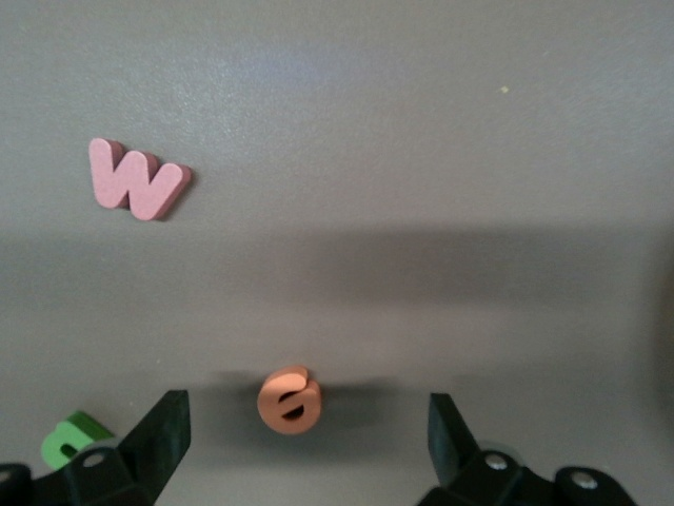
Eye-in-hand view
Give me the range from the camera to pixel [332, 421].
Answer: 17 cm
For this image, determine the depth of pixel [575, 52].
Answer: 14 cm
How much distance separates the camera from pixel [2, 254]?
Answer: 17 cm
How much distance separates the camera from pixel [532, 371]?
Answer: 16 cm
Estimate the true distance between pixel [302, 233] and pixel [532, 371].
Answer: 11 cm
